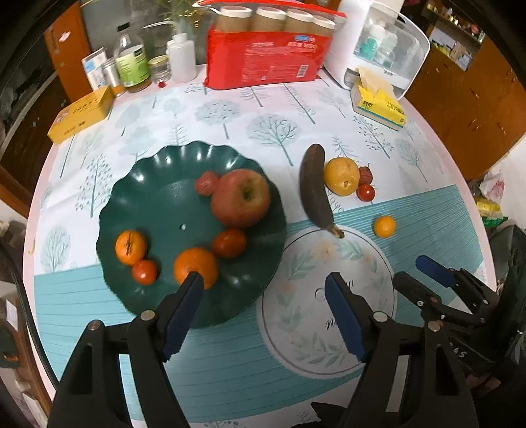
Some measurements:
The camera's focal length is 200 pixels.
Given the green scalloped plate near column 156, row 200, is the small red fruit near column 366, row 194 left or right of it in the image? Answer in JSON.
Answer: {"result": "right"}
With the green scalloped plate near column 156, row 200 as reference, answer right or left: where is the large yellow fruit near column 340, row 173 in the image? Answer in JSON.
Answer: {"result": "right"}
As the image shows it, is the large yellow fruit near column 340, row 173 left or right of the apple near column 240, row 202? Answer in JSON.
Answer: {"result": "right"}
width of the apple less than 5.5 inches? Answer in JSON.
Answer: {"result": true}
